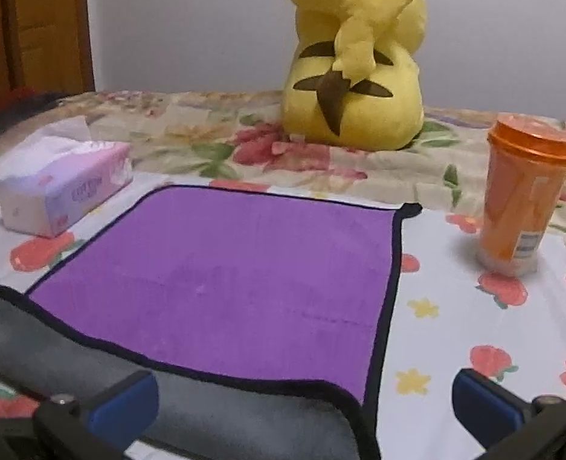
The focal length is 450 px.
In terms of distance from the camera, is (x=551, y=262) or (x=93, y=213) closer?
(x=551, y=262)

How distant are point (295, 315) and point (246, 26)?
1583mm

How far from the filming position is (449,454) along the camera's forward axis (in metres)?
0.214

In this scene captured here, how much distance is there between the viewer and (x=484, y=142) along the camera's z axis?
2.418 feet

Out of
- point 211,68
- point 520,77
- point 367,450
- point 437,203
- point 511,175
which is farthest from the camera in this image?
point 211,68

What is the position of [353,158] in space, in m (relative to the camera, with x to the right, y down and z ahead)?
(0.104, -0.107, 0.654)

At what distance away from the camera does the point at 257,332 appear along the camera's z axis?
30.5 centimetres

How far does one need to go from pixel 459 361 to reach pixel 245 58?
5.393ft

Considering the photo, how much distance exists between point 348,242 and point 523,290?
0.548 ft

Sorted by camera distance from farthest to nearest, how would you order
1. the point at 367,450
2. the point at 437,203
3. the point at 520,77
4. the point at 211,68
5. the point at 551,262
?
the point at 211,68 → the point at 520,77 → the point at 437,203 → the point at 551,262 → the point at 367,450

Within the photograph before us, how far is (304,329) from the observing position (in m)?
0.308

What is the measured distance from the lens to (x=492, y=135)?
13.41 inches

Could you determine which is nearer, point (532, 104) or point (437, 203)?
point (437, 203)

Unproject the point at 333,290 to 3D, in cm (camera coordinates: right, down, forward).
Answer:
(3.9, 4.7, 34.6)

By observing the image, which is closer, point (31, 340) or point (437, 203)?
point (31, 340)

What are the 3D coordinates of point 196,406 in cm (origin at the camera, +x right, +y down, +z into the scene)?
(-5.0, 9.8, 23.4)

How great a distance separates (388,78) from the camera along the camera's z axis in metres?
0.664

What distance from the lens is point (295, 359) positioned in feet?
0.928

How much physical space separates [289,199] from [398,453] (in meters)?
0.317

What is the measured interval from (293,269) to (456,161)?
1.359 ft

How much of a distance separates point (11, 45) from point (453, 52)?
1414 millimetres

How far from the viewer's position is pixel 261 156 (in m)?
0.675

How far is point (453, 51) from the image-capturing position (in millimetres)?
1469
